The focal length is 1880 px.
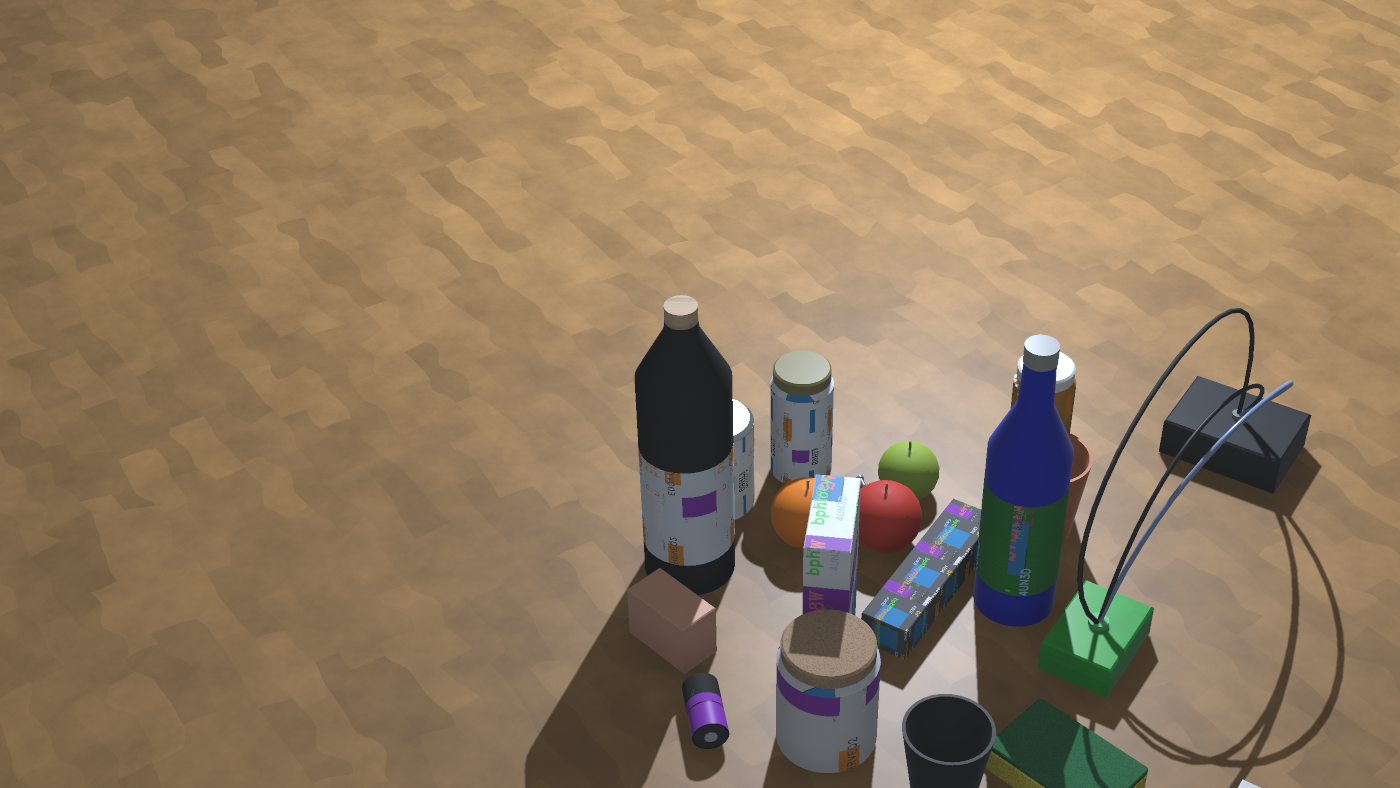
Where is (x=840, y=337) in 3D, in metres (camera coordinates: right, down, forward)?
(0.158, -0.063, 2.114)

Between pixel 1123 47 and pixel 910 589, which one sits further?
pixel 1123 47

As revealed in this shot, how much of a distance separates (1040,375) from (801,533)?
320 millimetres

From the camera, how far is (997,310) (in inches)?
84.53

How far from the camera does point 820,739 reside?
159.3 cm

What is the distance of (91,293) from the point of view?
87.16 inches

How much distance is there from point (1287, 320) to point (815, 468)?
61.0cm

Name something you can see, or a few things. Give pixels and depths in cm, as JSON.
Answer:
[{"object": "bottle", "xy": [686, 453], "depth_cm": 168.8}, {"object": "box", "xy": [925, 580], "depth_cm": 175.6}]

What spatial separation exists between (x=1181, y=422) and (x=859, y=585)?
0.387 metres

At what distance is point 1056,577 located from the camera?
1.747m

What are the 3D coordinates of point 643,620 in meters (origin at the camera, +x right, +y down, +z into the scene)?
(-0.052, 0.208, 1.731)

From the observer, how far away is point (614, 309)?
2.165 metres

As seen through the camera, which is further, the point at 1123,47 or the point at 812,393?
the point at 1123,47

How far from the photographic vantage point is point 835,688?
1558mm

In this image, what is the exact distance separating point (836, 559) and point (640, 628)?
24.1 cm

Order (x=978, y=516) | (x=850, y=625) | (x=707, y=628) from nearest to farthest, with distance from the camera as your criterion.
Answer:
(x=850, y=625)
(x=707, y=628)
(x=978, y=516)

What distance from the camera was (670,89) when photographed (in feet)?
8.398

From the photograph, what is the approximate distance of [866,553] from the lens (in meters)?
1.839
